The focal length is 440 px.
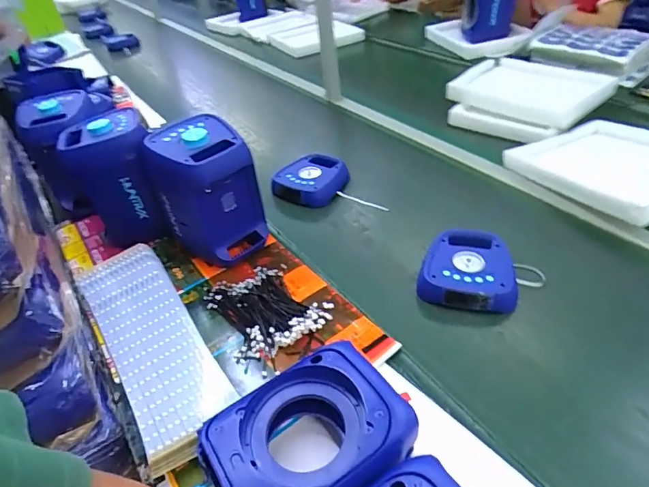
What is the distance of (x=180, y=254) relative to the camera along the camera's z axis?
0.906 metres

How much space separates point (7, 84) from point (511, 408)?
1.258m

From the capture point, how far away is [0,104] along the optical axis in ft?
3.419

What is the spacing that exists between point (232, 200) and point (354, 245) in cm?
28.8

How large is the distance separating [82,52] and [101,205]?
1180 mm

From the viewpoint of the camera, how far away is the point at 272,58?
1715 mm

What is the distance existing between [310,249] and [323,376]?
18.49 inches

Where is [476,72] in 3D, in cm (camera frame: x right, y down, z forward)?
(43.1, -48.3, 123.9)

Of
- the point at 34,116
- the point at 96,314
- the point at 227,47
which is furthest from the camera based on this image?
the point at 227,47

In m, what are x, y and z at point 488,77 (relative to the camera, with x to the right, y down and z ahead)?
(0.450, -0.456, 1.202)

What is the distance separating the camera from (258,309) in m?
0.751

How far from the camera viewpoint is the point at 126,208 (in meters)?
0.862

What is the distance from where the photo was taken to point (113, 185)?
2.743 feet

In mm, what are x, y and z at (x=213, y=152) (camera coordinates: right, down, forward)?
(-181, -148, 711)

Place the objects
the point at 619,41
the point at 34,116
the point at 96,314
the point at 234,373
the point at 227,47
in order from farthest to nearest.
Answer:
the point at 227,47
the point at 619,41
the point at 34,116
the point at 96,314
the point at 234,373

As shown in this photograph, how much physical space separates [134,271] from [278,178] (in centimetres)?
38.3

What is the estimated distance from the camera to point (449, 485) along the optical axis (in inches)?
17.03

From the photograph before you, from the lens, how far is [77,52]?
5.649 feet

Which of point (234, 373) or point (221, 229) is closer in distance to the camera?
point (234, 373)

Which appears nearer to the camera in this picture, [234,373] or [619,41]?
[234,373]

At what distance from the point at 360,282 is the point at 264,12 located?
1.396 m

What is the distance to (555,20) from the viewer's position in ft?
4.206

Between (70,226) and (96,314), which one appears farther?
(70,226)
